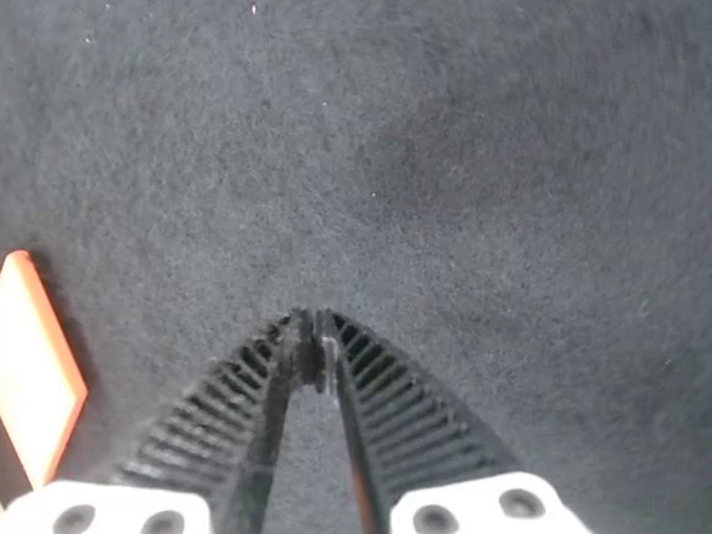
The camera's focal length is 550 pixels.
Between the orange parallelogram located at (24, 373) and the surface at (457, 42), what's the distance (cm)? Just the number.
15.9
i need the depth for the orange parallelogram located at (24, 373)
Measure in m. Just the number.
0.166
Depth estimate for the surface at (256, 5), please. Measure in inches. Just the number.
5.9
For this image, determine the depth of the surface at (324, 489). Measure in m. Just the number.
0.176
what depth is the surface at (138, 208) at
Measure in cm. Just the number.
16.2
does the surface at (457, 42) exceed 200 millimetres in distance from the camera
no
